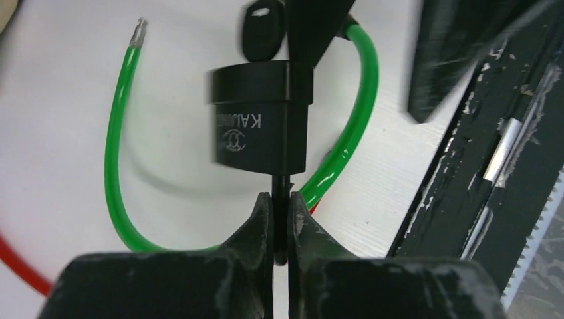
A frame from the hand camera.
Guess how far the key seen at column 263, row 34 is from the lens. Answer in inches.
5.1 in
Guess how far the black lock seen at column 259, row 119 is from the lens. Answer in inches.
5.0 in
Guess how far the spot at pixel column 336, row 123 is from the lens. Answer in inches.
12.0 in
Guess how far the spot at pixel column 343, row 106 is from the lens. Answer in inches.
12.0 in
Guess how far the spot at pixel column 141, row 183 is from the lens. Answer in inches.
12.5 in
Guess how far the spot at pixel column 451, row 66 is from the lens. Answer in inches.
3.3 in
